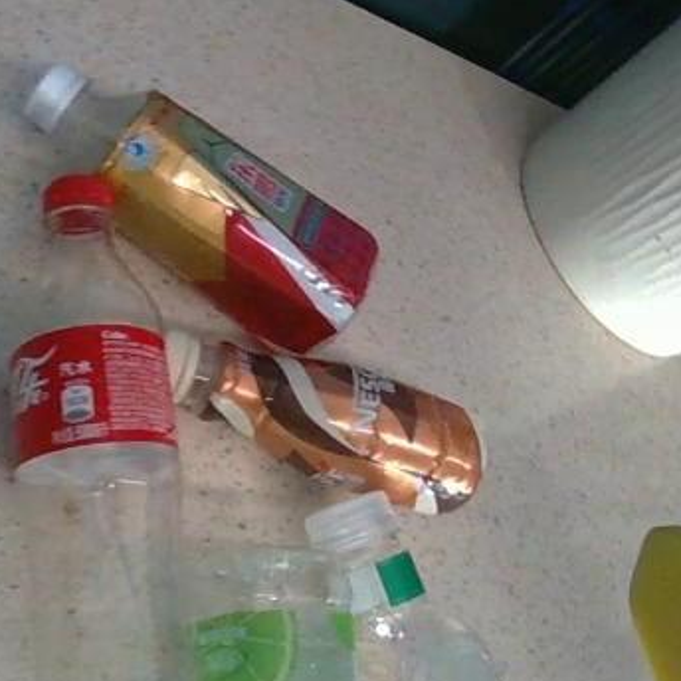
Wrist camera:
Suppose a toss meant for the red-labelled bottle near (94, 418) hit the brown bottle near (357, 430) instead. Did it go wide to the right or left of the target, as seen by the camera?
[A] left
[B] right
B
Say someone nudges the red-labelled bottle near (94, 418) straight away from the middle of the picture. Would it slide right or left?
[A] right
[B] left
B
